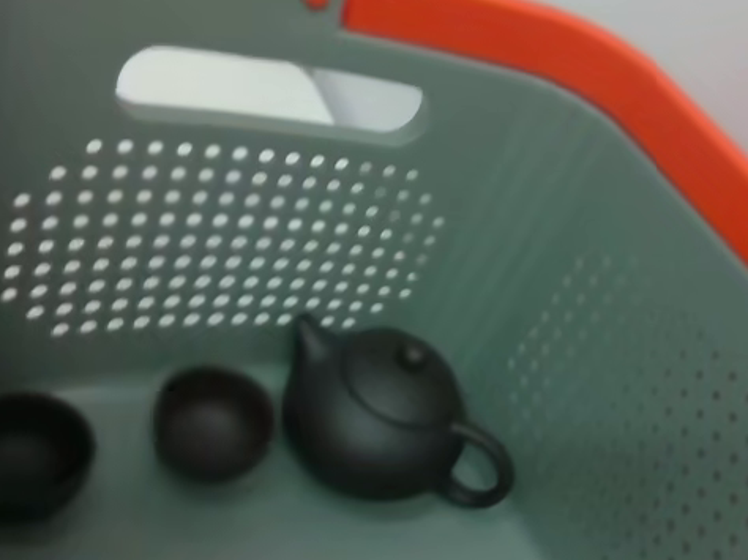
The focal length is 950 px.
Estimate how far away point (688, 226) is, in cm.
36.8
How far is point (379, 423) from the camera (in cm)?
39.8
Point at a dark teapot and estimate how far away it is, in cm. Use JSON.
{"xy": [379, 426], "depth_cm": 39.8}
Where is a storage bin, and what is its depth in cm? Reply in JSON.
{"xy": [726, 425], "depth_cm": 35.6}
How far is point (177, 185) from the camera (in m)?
0.35
